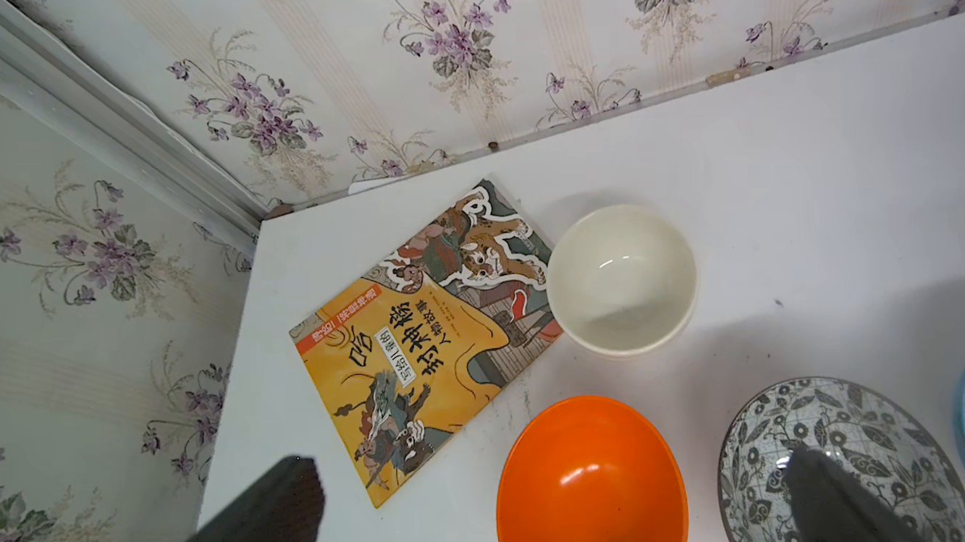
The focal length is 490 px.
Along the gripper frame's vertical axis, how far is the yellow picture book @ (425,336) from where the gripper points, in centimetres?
21 down
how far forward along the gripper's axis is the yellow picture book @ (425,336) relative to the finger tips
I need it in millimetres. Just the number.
276
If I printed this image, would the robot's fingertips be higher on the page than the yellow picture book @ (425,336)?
no
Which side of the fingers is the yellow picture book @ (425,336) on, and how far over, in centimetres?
11 to the left
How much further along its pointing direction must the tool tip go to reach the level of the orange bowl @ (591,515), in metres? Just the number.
0.14
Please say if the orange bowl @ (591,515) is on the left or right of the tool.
right
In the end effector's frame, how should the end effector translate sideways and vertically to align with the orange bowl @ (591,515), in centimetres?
2 to the right, then 23 down
